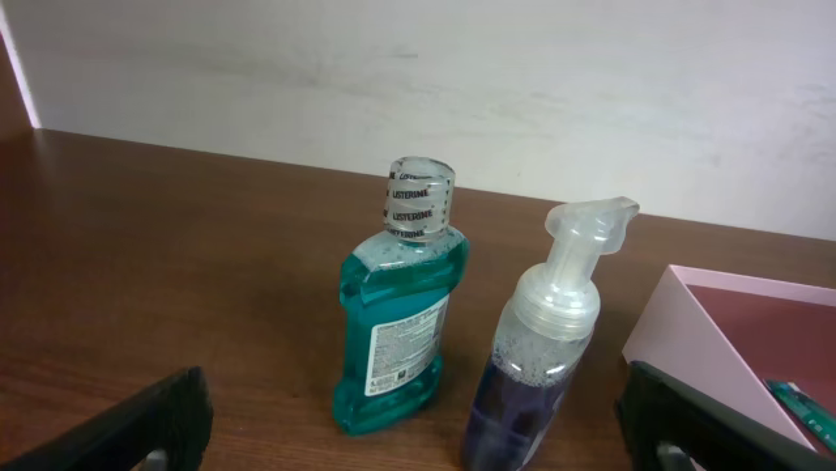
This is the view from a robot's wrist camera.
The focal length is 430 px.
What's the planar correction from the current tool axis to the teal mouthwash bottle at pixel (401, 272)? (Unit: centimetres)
Move the gripper 1 centimetre to the left and 3 centimetres down.

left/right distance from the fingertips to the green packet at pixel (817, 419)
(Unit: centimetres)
Should be 30 centimetres to the right.

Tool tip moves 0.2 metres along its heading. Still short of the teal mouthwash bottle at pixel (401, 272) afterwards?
no

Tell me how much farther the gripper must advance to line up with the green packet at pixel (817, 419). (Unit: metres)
Roughly 0.15 metres ahead of the tips.

